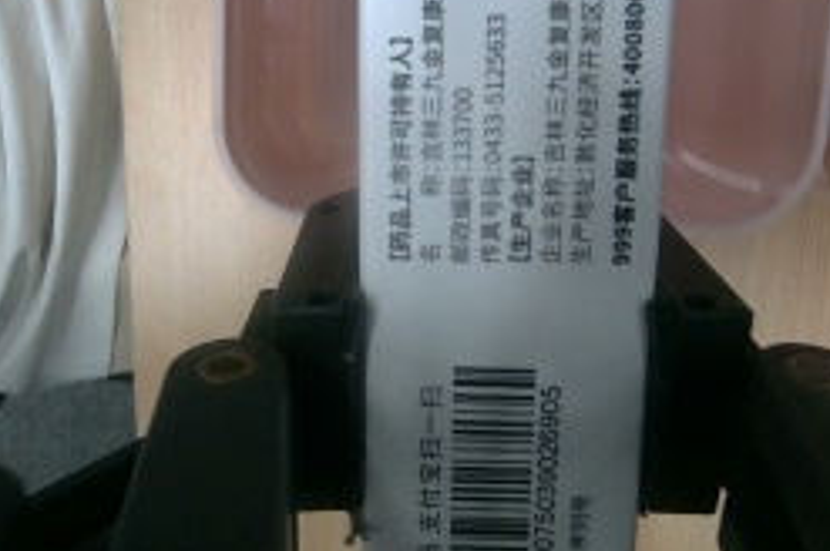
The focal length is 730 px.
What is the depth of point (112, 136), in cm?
34.1
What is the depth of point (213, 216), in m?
0.323
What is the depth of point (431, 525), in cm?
8.1
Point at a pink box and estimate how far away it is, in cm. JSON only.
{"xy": [294, 18], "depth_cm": 28.3}
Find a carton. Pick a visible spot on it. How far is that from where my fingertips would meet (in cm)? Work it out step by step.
Where the fingertips would meet: pixel (463, 260), depth ≈ 11.2 cm
Carton: pixel (519, 152), depth ≈ 7.3 cm
Ahead = object depth - fingertip depth = 7.3 - 11.2 = -3.9 cm
Right of the fingertips ≈ 0.3 cm
Down from the fingertips ≈ -1.3 cm
Straight-line distance = √(ahead² + right² + down²) = √((-3.9)² + 0.3² + (-1.3)²) = 4.1 cm
